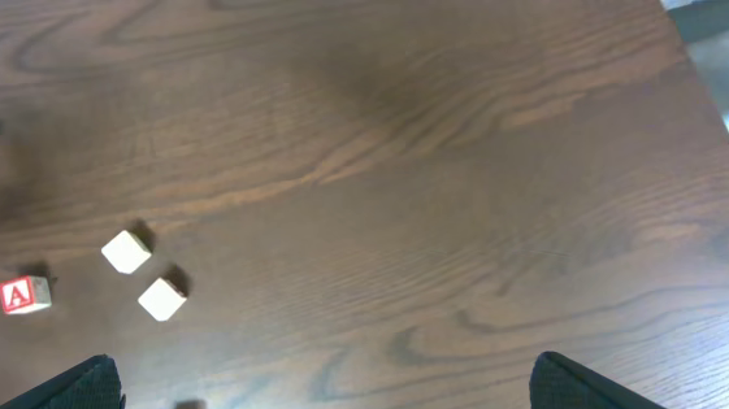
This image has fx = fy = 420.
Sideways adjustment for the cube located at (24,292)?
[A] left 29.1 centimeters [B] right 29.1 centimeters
A
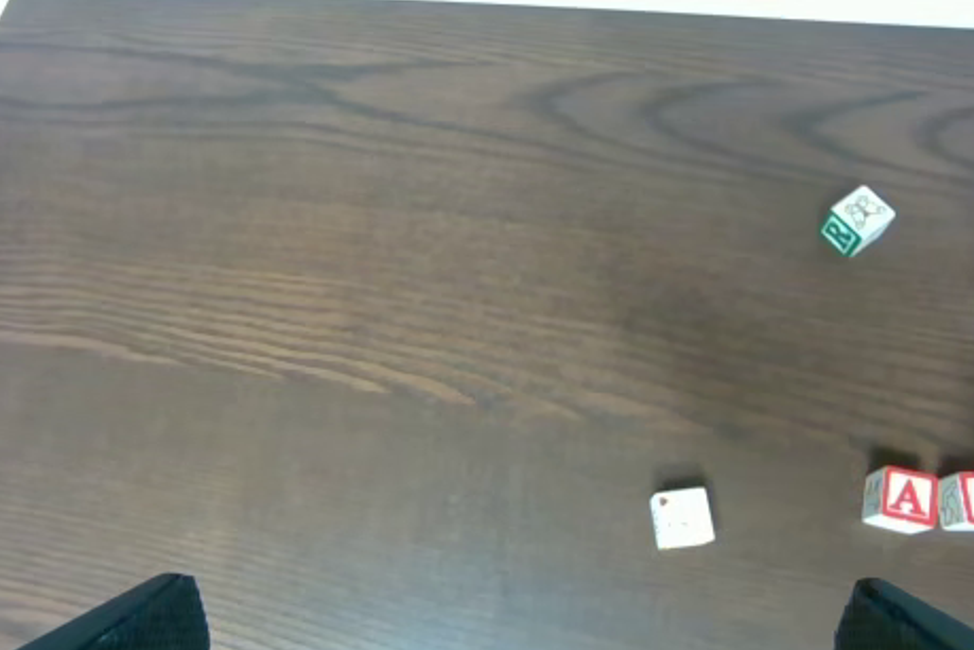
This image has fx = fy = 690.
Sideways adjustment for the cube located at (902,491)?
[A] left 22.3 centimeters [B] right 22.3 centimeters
B
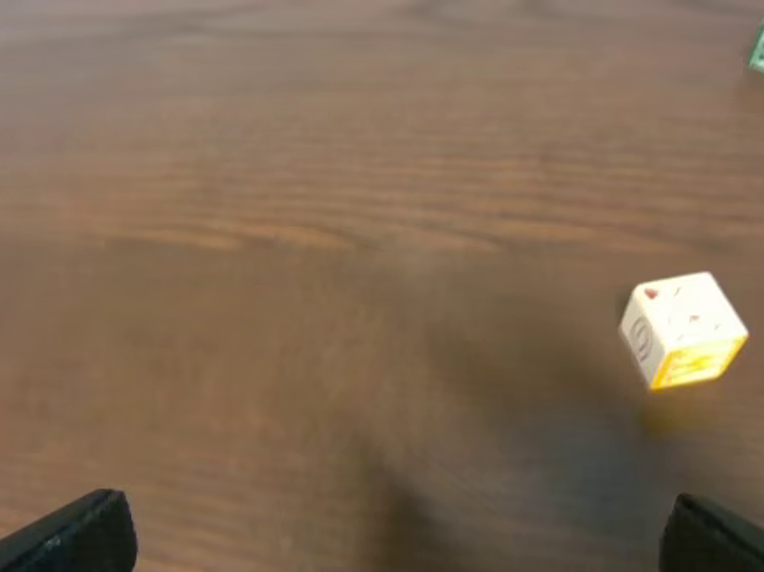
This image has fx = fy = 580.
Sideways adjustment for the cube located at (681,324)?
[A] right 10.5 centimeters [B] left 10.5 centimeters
A
